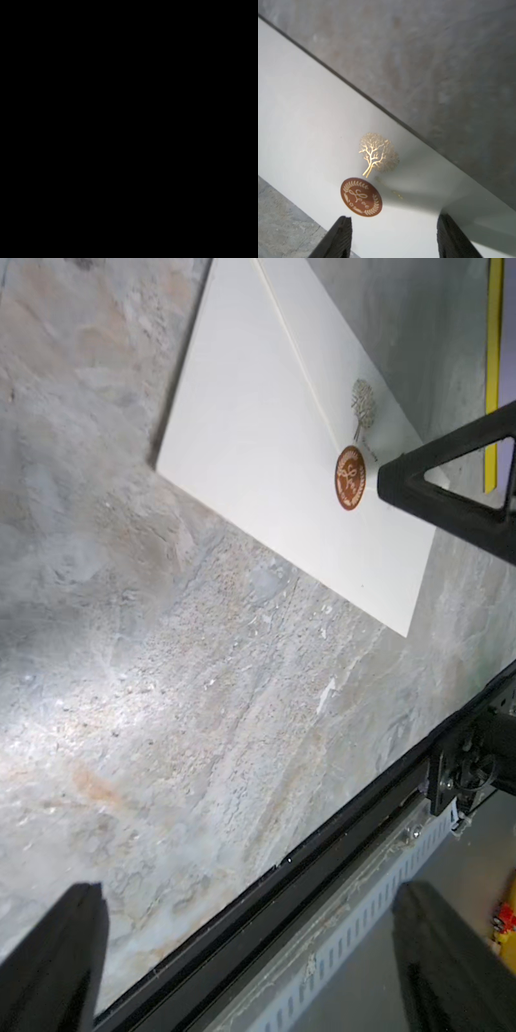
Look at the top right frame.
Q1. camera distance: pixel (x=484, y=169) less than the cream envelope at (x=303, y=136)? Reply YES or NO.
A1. YES

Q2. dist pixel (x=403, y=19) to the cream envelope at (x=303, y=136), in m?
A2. roughly 0.087 m

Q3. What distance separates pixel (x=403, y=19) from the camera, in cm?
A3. 6.8 cm, roughly.

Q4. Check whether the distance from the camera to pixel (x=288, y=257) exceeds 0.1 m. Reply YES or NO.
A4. YES

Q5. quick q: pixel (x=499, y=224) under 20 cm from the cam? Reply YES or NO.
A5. YES

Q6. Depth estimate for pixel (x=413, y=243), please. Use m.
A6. 0.113 m or so.

